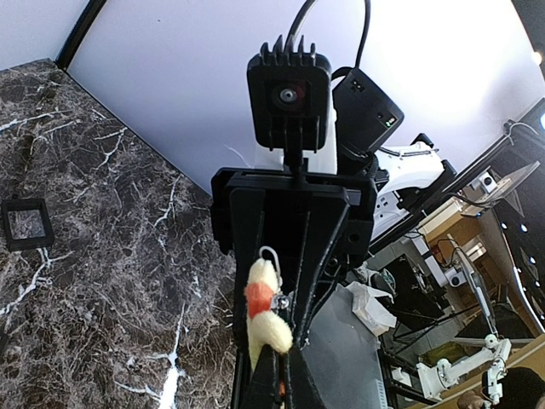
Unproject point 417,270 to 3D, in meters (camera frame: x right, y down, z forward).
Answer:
(1.934, 0.884, 3.397)

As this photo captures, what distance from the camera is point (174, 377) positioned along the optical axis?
0.34m

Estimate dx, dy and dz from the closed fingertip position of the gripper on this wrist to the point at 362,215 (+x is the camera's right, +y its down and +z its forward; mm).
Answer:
(54, -46, 80)

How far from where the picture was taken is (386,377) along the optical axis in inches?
28.79

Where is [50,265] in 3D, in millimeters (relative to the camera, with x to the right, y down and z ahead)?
(-290, 84, 307)

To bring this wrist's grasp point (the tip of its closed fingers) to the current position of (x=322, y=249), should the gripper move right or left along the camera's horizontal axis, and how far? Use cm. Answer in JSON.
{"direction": "right", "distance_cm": 2.4}

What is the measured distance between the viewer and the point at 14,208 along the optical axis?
0.973 feet

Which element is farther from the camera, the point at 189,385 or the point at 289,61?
the point at 189,385

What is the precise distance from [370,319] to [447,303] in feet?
10.58

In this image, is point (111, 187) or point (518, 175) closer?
point (111, 187)

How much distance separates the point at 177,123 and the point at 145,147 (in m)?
0.10

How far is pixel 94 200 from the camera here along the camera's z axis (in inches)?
16.97

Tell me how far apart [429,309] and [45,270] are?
3.62 m

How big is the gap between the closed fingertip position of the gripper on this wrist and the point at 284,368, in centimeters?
1.6

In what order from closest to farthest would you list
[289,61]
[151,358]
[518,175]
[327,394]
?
[289,61]
[151,358]
[327,394]
[518,175]

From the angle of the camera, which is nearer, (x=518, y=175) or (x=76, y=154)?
(x=76, y=154)

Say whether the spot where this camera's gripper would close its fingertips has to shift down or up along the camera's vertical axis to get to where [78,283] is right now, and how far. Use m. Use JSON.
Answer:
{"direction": "down", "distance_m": 0.055}

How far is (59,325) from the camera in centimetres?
27.0

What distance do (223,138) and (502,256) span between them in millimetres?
5280

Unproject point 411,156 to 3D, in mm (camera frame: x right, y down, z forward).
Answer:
(201, -65, 375)

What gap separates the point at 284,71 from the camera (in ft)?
0.39

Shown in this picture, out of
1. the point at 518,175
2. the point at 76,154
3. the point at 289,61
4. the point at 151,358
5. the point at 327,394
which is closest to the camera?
the point at 289,61

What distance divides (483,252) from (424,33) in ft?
16.62

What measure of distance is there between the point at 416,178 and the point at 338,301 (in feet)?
1.84

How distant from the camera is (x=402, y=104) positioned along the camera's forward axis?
62.8 centimetres

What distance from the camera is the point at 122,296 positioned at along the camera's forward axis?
1.206ft

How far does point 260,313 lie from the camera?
0.306ft
